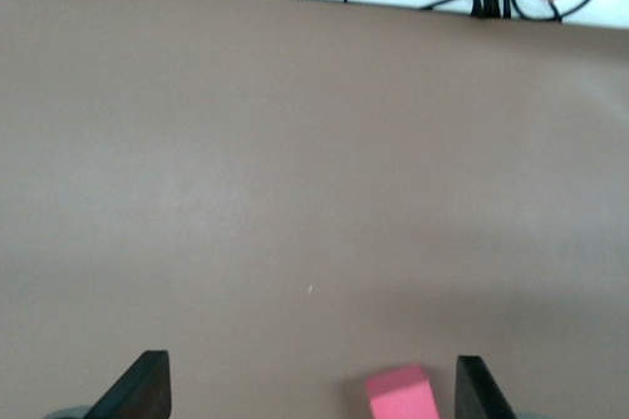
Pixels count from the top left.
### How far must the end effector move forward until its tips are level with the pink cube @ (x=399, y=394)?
28.9 cm

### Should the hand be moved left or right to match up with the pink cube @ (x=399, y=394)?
right

